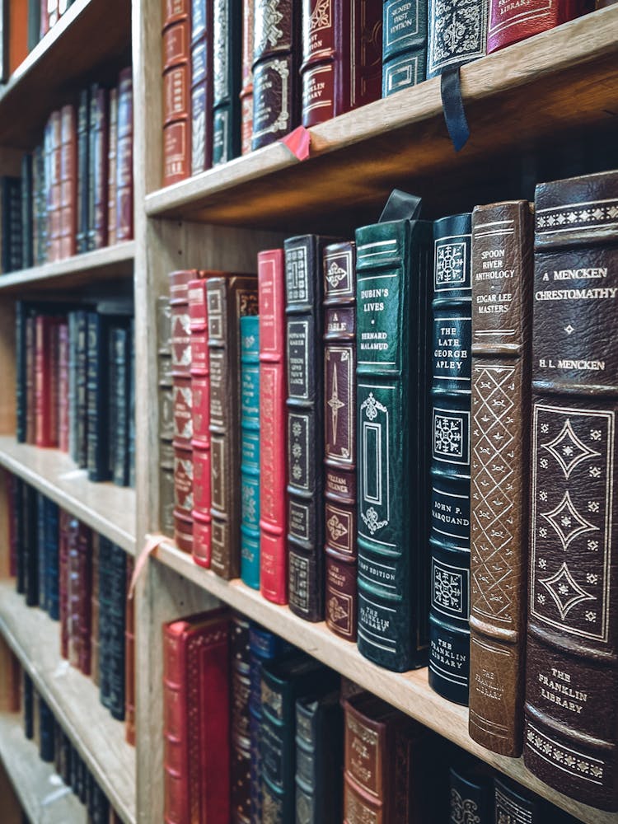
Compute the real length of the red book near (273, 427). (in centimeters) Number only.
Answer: 21.8
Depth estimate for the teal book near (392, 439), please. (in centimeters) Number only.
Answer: 49.8
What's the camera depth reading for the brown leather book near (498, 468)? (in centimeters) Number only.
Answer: 43.7
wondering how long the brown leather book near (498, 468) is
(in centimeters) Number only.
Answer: 24.5
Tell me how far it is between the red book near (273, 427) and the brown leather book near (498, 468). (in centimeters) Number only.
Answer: 19.2
